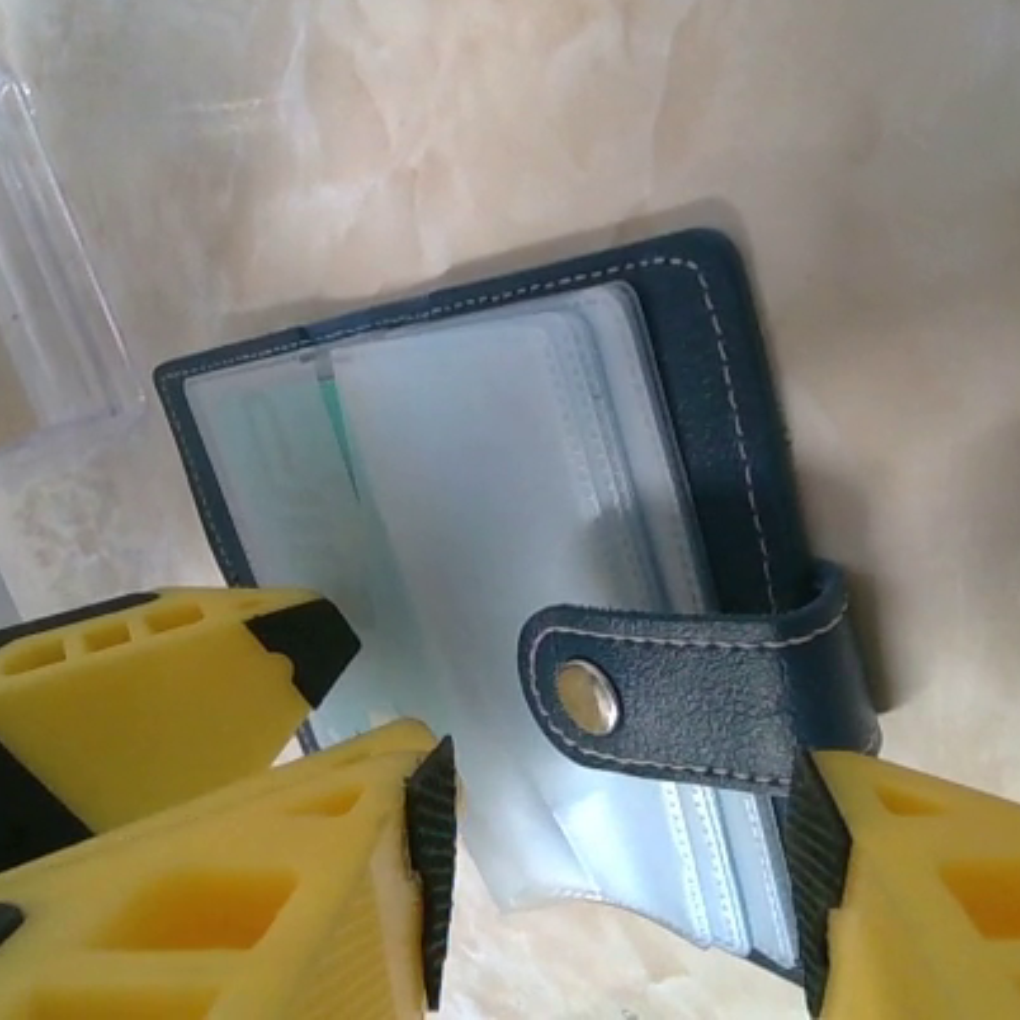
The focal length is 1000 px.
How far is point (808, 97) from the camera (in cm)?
9.9
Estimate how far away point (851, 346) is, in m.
0.105
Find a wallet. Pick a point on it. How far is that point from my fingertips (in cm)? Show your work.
Where the fingertips would meet: pixel (621, 799), depth ≈ 9.3 cm
Wallet: pixel (526, 473), depth ≈ 14.0 cm
Forward = object depth − fingertip depth = 14.0 − 9.3 = 4.7 cm
Right of the fingertips ≈ -1.3 cm
Down from the fingertips ≈ -2.8 cm
Distance = √(forward² + right² + down²) = √(4.7² + (-1.3)² + (-2.8)²) = 5.6 cm
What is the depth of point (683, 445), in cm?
12.0
